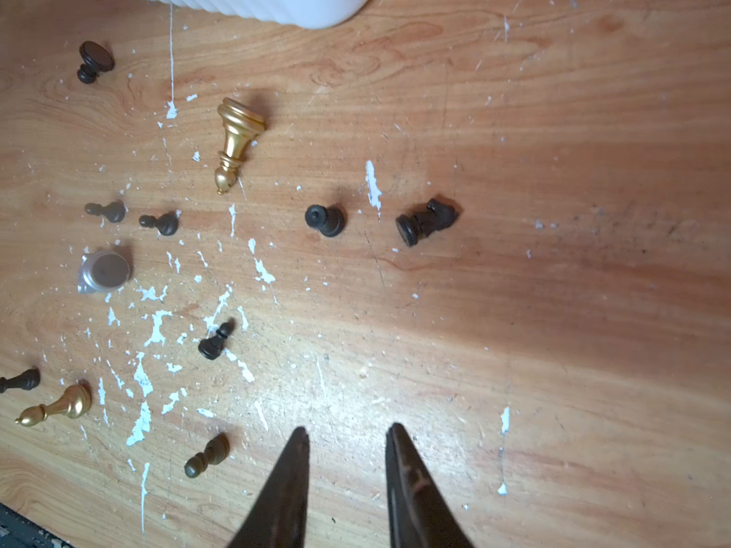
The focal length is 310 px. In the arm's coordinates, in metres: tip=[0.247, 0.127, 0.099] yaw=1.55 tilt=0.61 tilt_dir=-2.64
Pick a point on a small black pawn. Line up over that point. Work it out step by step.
Small black pawn: at (98, 60)
Going straight down, the gripper lands at: (401, 369)
Gap right in the image ~ -0.243 m
Gap up in the image ~ 0.216 m
Image right, in the arm's axes = (cos(yaw), sin(yaw)) = (cos(1.55), sin(1.55)) = (0.021, 1.000)
Image up, in the arm's axes = (-sin(yaw), cos(yaw)) = (-1.000, 0.021)
Move = gap right * image right + gap up * image up = -0.243 * (0.021, 1.000) + 0.216 * (-1.000, 0.021) = (-0.221, -0.238) m
New position = tip + move = (0.247, 0.127) + (-0.221, -0.238) = (0.026, -0.111) m
Distance to move = sqrt((-0.221)**2 + (-0.238)**2) = 0.325 m
Lined up before the move (within 0.02 m)? 0.325 >= 0.02, so no
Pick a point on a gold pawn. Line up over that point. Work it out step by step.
Gold pawn: at (74, 404)
Going straight down, the gripper lands at: (401, 369)
Gap right in the image ~ -0.265 m
Gap up in the image ~ -0.047 m
Image right, in the arm's axes = (cos(yaw), sin(yaw)) = (cos(1.55), sin(1.55)) = (0.021, 1.000)
Image up, in the arm's axes = (-sin(yaw), cos(yaw)) = (-1.000, 0.021)
Move = gap right * image right + gap up * image up = -0.265 * (0.021, 1.000) + (-0.047) * (-1.000, 0.021) = (0.041, -0.266) m
New position = tip + move = (0.247, 0.127) + (0.041, -0.266) = (0.288, -0.139) m
Distance to move = sqrt(0.041**2 + (-0.266)**2) = 0.269 m
Lined up before the move (within 0.02 m)? 0.269 >= 0.02, so no
